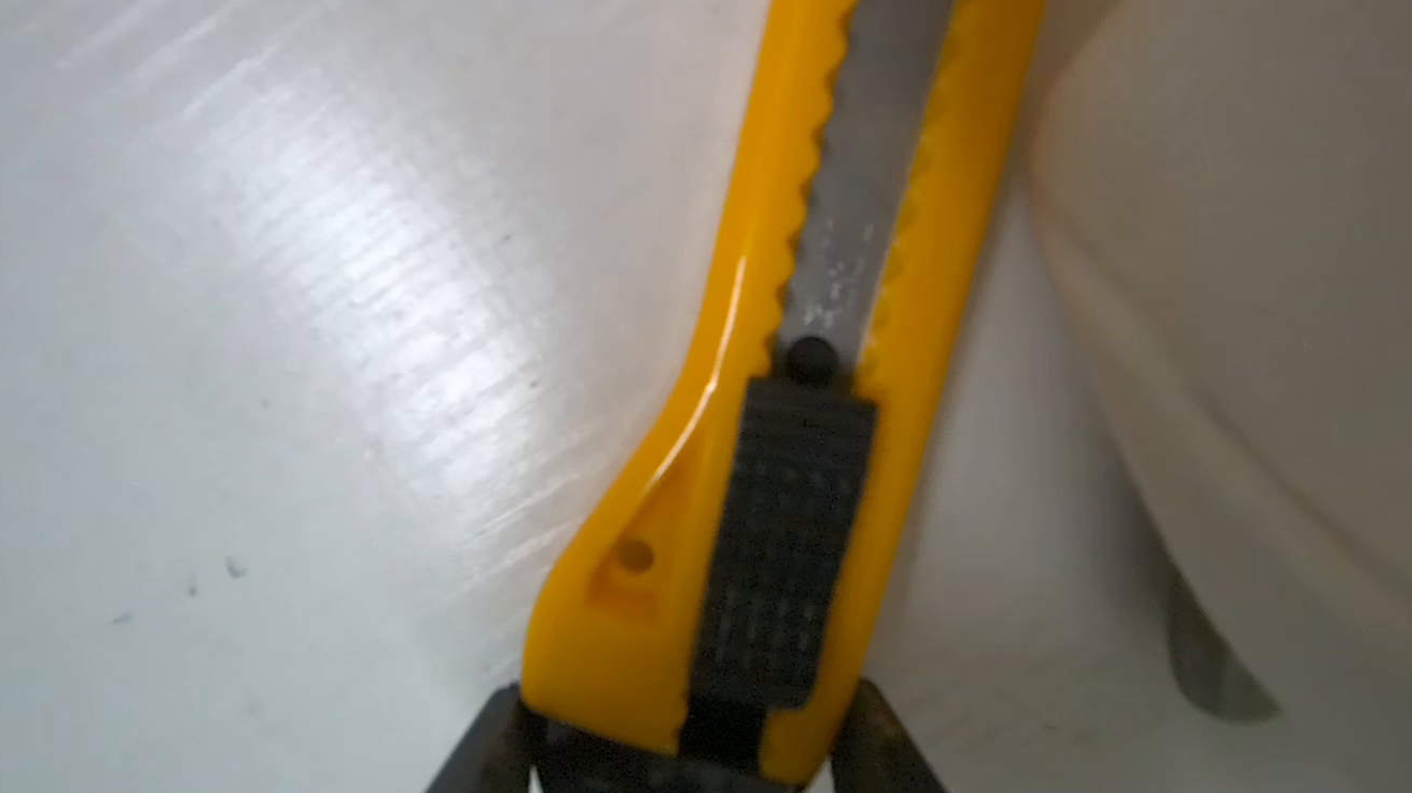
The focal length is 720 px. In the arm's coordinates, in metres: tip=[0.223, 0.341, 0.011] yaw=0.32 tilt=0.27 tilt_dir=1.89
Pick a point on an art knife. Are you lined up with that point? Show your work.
Art knife: pixel (628, 580)
Going straight down, the gripper lands at: (671, 733)
Gap right in the picture ~ -0.005 m
Gap up in the picture ~ 0.025 m
Picture right, in the arm's axes = (cos(yaw), sin(yaw)) = (cos(0.32), sin(0.32)) = (0.949, 0.315)
Picture up, in the arm's axes = (-sin(yaw), cos(yaw)) = (-0.315, 0.949)
Move = gap right * picture right + gap up * picture up = -0.005 * (0.949, 0.315) + 0.025 * (-0.315, 0.949) = (-0.013, 0.022) m
Goal = tip + move = (0.223, 0.341) + (-0.013, 0.022) = (0.210, 0.363) m
Length of the move = sqrt((-0.013)**2 + 0.022**2) = 0.026 m
Lined up (within 0.02 m)? 0.026 >= 0.02, so no
